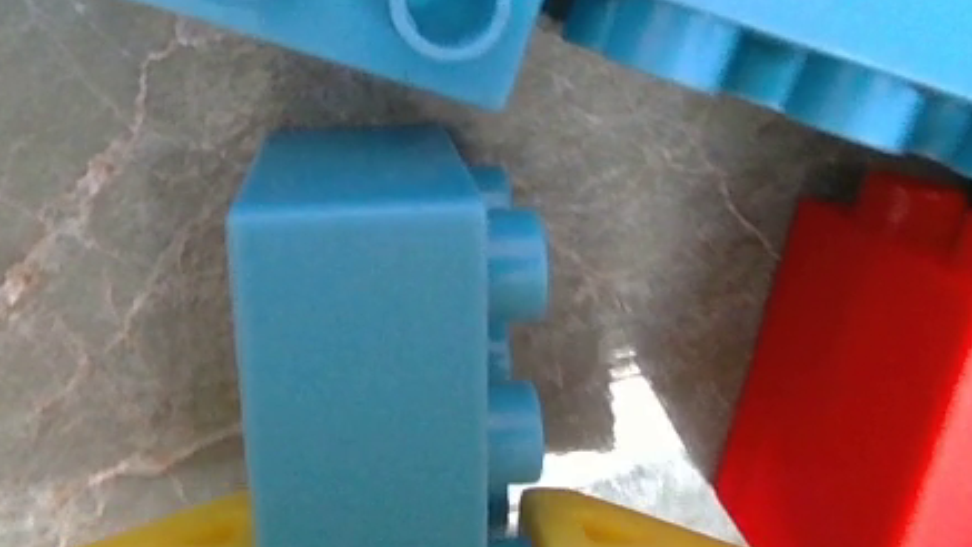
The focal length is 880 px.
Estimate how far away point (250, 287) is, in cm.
6.4
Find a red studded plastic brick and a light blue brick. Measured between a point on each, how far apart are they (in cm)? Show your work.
Red studded plastic brick: pixel (924, 452), depth: about 7.2 cm
Light blue brick: pixel (385, 256), depth: about 6.4 cm
Difference in the image plane: about 4.8 cm
Depth difference = 7.2 - 6.4 = 0.8 cm
Total distance = sqrt(difference in the image plane^2 + depth difference^2) = sqrt(4.8^2 + 0.8^2) = 4.9 cm
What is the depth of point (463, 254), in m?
0.064
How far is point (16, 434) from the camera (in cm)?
10.2
